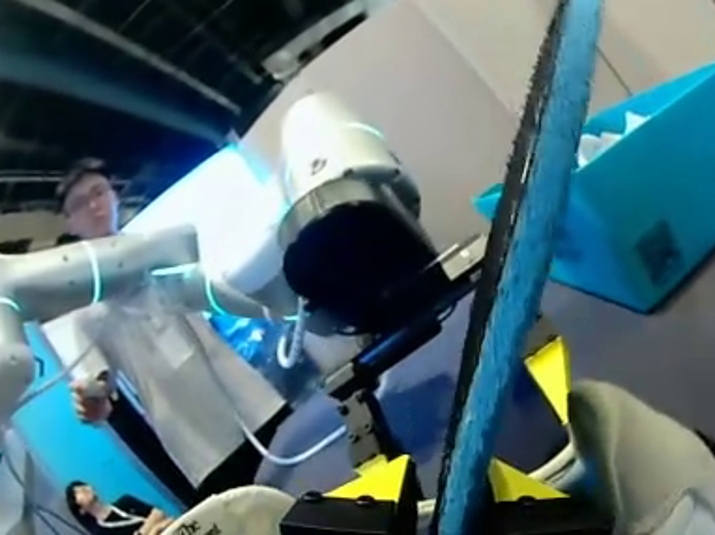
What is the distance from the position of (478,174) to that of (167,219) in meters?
1.474

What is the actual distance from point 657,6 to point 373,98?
162.0 cm

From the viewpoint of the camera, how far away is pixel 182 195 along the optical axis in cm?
178.1

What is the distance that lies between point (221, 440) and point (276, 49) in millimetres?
5762

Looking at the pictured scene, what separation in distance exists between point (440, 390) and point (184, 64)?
18.906 ft

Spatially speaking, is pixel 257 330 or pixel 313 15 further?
pixel 313 15

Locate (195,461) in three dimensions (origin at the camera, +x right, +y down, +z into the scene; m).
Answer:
(-0.457, 0.484, 0.897)

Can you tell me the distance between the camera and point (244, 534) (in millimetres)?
112

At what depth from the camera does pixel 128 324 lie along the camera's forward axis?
910 millimetres

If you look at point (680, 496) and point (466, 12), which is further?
point (466, 12)

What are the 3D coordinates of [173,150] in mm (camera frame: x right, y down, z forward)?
(-2804, -1758, 5258)

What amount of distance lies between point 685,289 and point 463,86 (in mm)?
1629

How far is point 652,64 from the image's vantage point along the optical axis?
4.837 feet

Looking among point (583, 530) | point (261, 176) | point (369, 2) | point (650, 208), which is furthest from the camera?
point (369, 2)

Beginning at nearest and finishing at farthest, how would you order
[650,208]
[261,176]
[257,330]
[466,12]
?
[650,208]
[466,12]
[261,176]
[257,330]

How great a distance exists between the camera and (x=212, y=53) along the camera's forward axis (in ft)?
15.755

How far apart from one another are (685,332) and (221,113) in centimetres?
607.9

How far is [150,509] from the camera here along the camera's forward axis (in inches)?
62.78

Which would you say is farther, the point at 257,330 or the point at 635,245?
the point at 257,330

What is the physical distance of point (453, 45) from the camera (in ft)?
5.204

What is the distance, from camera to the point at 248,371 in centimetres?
109.4

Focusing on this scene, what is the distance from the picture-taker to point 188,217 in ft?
5.815

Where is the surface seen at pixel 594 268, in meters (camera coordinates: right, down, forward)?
(0.224, -0.004, 0.328)
